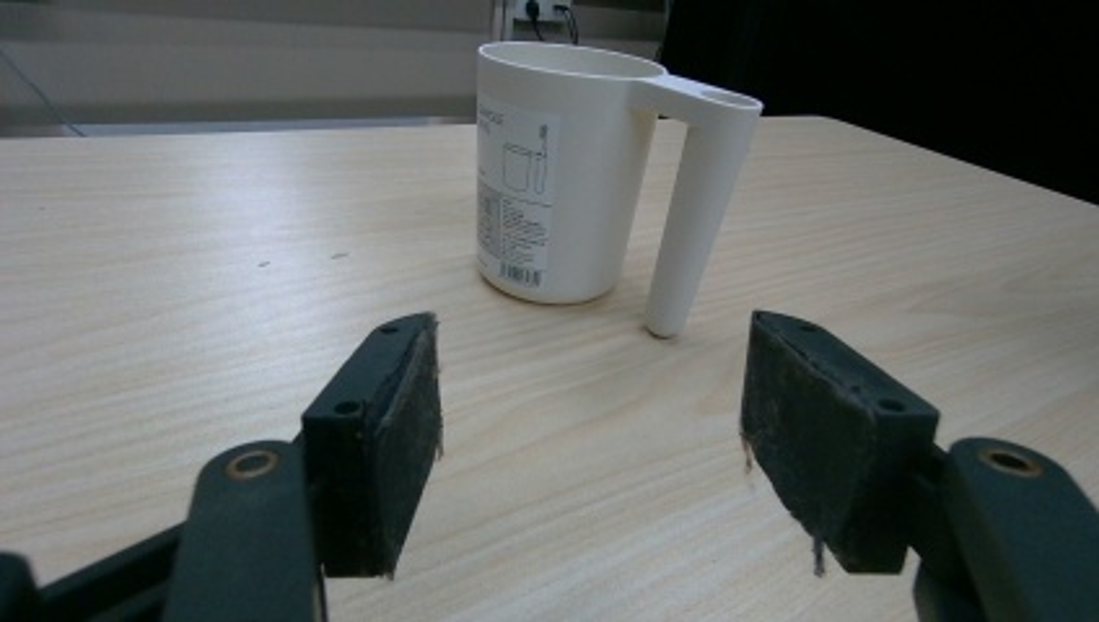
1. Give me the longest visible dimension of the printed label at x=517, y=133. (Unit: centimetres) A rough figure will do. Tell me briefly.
The longest measurement of the printed label at x=517, y=133 is around 7 cm.
